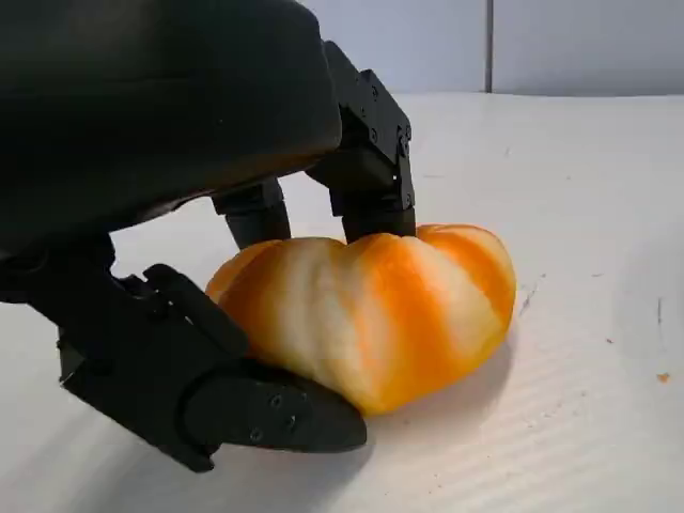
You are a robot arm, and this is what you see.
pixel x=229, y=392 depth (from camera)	87 millimeters
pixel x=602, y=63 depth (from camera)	385 millimeters
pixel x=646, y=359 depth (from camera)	143 millimeters
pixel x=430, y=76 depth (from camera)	467 millimeters
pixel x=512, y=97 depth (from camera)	413 millimeters
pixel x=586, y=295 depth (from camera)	174 millimeters
